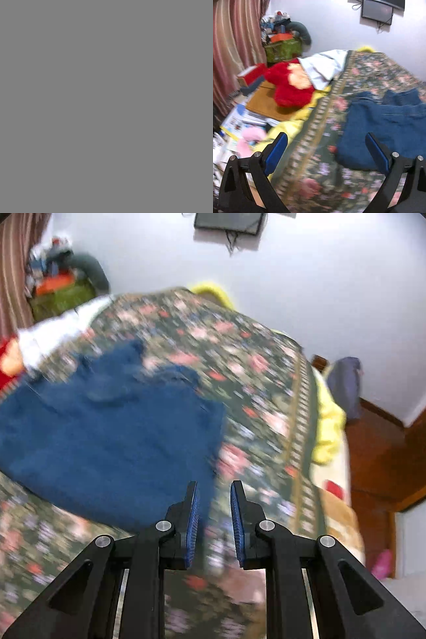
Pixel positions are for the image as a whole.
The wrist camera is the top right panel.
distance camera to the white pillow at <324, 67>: 19.6 inches
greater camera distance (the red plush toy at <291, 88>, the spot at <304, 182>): the red plush toy at <291, 88>
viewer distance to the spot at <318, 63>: 19.7 inches
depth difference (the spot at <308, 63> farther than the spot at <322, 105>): 6.3 inches
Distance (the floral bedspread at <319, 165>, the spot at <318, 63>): 18.6 inches
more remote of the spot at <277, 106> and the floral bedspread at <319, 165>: the spot at <277, 106>
